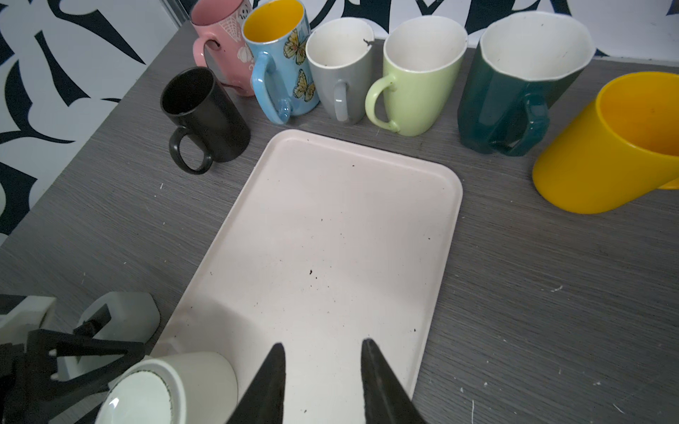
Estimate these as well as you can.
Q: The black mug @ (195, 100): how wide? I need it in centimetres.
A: 9.3
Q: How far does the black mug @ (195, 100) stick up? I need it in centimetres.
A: 9.4
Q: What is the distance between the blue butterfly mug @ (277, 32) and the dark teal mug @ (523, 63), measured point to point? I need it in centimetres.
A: 29.8
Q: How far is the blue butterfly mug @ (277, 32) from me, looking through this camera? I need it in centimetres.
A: 33.5
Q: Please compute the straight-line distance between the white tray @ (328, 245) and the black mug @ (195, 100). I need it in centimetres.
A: 28.2
